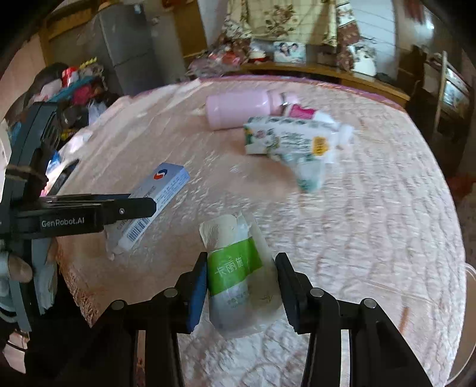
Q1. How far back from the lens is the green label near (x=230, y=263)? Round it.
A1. ~10 centimetres.

